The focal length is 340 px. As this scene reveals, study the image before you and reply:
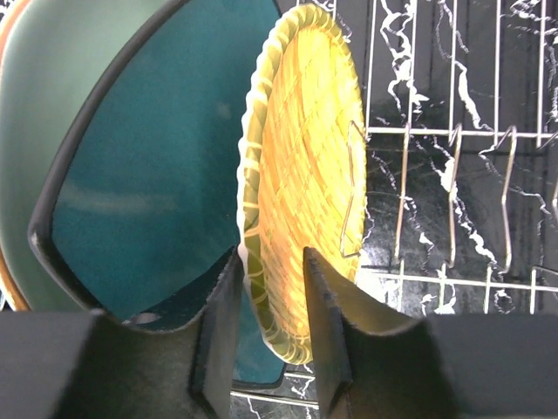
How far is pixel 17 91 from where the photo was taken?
9.6 centimetres

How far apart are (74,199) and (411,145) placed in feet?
0.825

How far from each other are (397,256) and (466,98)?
0.140 meters

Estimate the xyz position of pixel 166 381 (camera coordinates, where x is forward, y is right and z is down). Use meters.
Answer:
(0.056, -0.019, 0.028)

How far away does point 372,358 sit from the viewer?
0.165ft

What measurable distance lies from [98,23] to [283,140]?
79 millimetres

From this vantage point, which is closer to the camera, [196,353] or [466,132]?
[196,353]

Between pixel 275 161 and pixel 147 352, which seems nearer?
pixel 147 352

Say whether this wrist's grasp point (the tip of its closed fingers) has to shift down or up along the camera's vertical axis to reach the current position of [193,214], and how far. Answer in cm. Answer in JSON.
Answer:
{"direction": "up", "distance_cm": 1.9}

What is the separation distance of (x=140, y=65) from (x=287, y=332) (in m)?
0.116

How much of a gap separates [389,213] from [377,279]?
0.180 ft

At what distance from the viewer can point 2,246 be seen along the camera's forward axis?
0.095 metres

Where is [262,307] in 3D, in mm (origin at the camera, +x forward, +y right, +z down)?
(125, -6, 35)

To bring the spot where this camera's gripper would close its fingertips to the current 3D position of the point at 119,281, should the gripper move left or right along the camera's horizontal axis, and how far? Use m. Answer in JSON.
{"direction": "left", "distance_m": 0.051}

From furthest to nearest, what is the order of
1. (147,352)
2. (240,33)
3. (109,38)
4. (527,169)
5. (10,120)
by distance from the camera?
1. (527,169)
2. (240,33)
3. (109,38)
4. (10,120)
5. (147,352)

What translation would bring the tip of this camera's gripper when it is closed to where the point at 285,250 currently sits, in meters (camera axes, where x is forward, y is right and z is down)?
(0.001, 0.004, -0.003)

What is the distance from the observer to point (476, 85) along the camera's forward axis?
272 millimetres

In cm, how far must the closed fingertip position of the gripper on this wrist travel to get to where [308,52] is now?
9.4

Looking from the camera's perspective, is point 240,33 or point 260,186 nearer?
point 260,186

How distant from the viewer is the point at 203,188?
149mm

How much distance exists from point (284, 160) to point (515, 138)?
0.222 meters

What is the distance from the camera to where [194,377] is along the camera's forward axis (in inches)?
2.55

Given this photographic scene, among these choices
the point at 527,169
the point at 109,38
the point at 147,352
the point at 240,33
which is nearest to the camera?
the point at 147,352

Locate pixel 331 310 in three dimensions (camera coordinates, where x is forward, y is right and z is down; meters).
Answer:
(0.084, 0.013, 0.024)

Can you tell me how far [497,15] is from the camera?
27.3cm

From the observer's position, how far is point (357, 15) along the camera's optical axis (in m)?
0.288

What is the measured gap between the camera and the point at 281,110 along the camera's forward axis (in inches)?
5.50
